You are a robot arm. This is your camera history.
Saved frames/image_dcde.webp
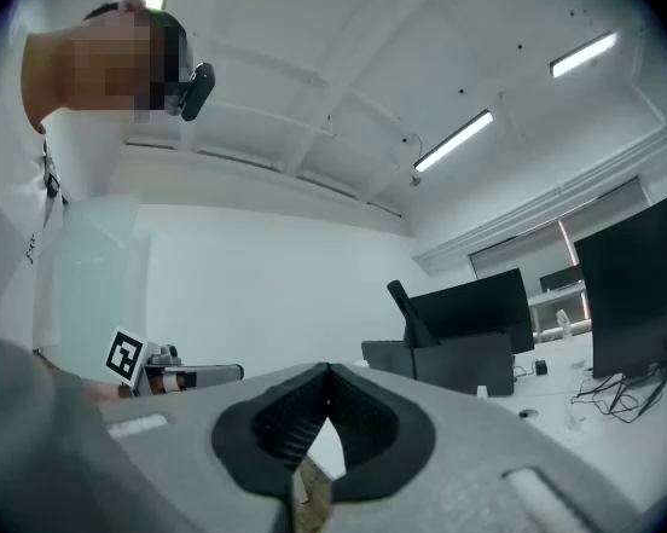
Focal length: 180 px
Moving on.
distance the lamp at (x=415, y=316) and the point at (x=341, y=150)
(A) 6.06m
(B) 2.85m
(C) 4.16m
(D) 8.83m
B

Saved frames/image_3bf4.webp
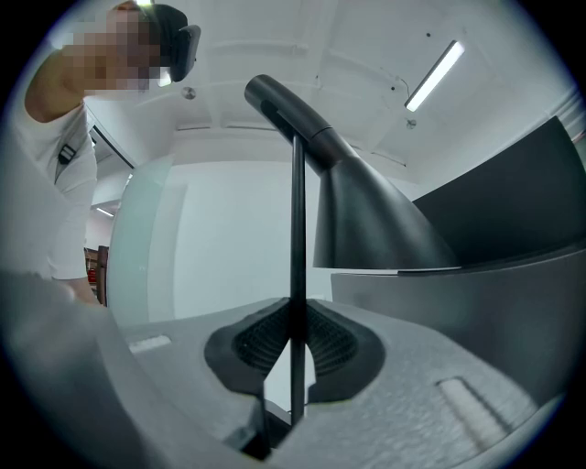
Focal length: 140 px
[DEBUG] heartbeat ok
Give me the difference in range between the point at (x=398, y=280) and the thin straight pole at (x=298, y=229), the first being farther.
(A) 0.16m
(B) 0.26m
A

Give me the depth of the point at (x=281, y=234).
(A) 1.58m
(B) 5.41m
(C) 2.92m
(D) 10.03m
A

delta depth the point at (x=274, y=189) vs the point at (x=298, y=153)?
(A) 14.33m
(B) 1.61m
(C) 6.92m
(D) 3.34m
B

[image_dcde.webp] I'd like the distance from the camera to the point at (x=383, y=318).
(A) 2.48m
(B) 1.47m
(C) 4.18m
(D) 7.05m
A

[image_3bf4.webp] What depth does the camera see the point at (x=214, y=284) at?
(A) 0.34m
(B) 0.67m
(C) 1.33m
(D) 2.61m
C

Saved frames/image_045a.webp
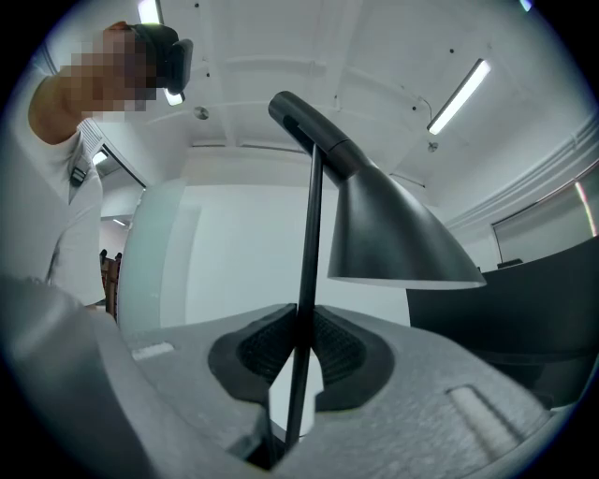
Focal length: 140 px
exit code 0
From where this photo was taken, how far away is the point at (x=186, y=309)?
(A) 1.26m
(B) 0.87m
A

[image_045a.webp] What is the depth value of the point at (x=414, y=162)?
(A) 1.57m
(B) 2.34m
B

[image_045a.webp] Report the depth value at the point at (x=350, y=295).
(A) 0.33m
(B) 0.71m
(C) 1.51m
C

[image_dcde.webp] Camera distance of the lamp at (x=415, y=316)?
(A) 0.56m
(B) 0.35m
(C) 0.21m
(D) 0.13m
A

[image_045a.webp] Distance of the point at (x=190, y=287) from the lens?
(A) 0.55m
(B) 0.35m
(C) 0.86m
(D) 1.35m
D

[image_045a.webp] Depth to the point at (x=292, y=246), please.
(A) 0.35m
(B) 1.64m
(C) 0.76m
B

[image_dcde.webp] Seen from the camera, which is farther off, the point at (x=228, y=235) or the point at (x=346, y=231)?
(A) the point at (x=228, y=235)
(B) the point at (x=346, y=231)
B

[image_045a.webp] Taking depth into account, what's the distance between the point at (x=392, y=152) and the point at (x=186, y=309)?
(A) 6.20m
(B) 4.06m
B

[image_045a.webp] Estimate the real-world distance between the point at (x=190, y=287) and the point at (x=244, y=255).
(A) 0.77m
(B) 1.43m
A

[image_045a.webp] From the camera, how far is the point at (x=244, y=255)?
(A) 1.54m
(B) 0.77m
A

